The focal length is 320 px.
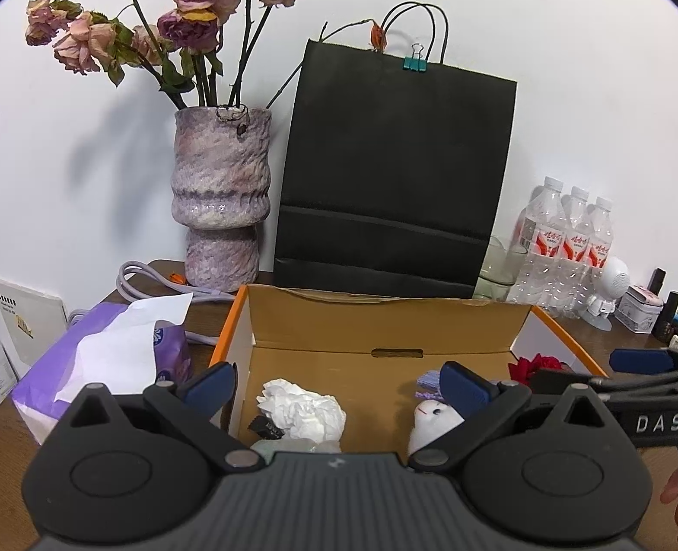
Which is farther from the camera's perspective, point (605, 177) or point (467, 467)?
point (605, 177)

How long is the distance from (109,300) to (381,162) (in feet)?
1.279

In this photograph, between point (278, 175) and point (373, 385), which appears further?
point (278, 175)

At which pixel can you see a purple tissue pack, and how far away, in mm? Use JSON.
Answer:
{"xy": [111, 361], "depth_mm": 162}

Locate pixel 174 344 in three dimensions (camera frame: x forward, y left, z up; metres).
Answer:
(0.219, 0.125, -0.052)

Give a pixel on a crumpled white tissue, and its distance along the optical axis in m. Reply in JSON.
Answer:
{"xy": [303, 409], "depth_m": 0.210}

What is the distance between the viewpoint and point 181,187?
0.346 metres

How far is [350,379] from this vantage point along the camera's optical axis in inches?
11.72

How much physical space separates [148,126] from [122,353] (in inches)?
17.20

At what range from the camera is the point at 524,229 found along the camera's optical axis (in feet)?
1.483

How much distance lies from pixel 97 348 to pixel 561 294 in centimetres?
62.7

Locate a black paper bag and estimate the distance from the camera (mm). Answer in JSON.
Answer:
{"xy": [392, 184], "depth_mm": 354}

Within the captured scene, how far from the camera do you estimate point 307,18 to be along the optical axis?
1.172 ft

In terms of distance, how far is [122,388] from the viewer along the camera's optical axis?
15.2 cm

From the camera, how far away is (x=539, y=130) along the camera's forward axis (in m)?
0.406

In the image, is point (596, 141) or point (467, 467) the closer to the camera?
point (467, 467)

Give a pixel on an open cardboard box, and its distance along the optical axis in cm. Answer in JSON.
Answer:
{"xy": [383, 327], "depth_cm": 32.6}

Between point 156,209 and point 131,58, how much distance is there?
0.287 meters

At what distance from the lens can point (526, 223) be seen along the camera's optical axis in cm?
44.9

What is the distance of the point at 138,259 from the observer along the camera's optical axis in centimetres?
52.1

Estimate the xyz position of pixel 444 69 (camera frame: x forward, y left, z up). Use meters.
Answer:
(0.305, -0.122, 0.240)
